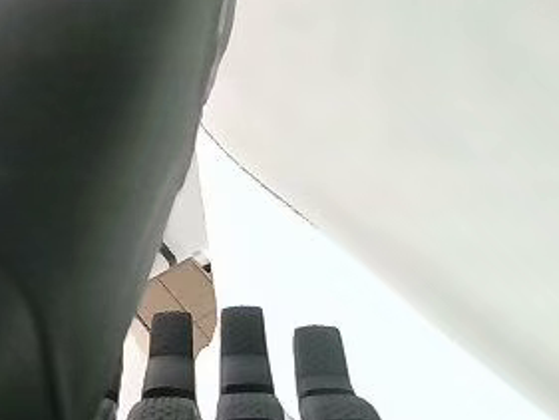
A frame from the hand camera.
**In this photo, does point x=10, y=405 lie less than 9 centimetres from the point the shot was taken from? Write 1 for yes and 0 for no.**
1

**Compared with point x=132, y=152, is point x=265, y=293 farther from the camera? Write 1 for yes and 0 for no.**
1

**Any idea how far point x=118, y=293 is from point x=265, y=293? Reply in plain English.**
The distance from point x=118, y=293 to point x=265, y=293 is 83.4 centimetres.

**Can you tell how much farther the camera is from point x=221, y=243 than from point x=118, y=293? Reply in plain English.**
Subtracting the depth of point x=118, y=293 from that of point x=221, y=243 gives 90.8 centimetres.

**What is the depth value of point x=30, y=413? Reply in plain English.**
Measured from the camera, point x=30, y=413 is 4.9 centimetres away.

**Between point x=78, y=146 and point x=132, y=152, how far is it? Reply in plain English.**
Straight-line distance, point x=132, y=152 to point x=78, y=146: 0.8 centimetres.

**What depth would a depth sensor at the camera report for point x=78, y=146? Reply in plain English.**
Seen from the camera, point x=78, y=146 lies at a depth of 5.9 centimetres.

